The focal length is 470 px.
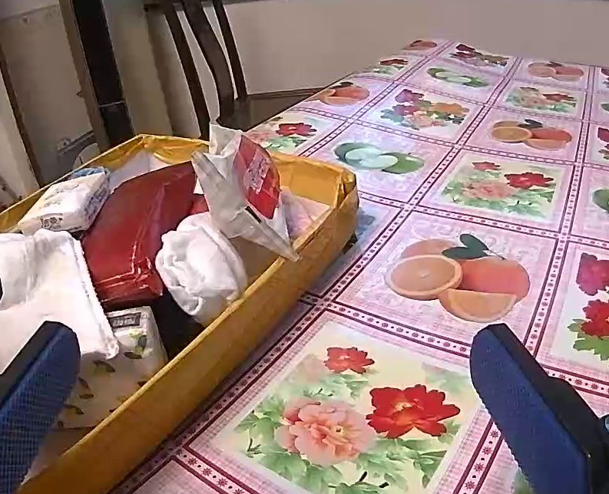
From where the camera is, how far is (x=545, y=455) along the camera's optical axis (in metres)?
0.08

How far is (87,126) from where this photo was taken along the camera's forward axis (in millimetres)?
2091

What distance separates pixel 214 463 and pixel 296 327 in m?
0.10

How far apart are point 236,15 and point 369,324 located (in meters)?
1.79

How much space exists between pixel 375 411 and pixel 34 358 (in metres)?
0.16

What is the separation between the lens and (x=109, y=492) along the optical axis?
0.18 metres

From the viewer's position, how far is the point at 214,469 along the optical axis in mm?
194

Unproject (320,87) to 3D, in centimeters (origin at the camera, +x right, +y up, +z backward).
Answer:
(6.5, 59.6, -169.9)

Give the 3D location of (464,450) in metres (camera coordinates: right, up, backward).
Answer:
(0.071, -0.092, -0.189)

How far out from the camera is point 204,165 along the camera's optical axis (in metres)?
0.23

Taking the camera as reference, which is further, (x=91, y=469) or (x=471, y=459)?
(x=471, y=459)

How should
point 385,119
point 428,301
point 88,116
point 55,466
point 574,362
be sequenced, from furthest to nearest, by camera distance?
1. point 88,116
2. point 385,119
3. point 428,301
4. point 574,362
5. point 55,466

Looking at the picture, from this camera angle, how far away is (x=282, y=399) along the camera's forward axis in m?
0.23

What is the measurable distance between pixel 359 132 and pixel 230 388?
32.6 centimetres

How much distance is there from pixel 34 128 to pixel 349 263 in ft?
6.83

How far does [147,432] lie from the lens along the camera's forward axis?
0.615ft

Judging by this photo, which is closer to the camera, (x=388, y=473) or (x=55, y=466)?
(x=55, y=466)

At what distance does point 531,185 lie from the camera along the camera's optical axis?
1.190ft

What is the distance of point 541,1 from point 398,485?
1385mm

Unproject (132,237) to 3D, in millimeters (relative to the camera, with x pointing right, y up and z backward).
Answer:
(-90, 4, -238)

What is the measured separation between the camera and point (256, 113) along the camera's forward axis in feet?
4.79

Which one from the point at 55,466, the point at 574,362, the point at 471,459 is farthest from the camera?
the point at 574,362

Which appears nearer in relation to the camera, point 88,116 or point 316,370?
point 316,370
